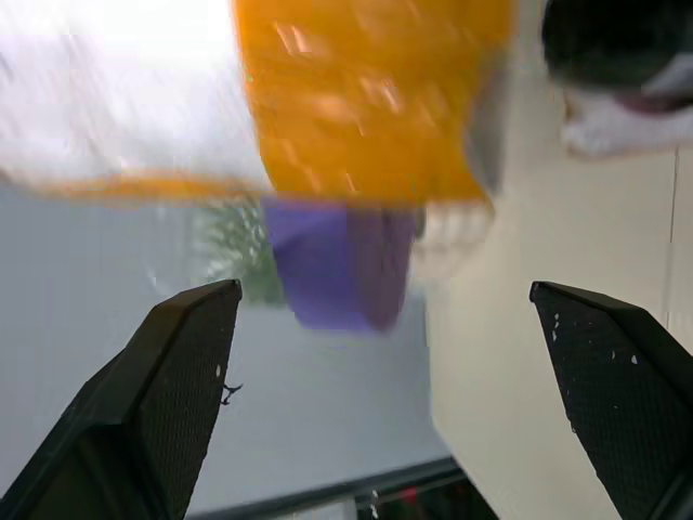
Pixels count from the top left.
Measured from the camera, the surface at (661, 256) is 28cm away.
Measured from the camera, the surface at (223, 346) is 9cm away.
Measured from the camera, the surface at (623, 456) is 7cm away.
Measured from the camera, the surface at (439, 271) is 50cm away.
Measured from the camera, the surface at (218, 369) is 9cm away.
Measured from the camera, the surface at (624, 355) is 7cm away.
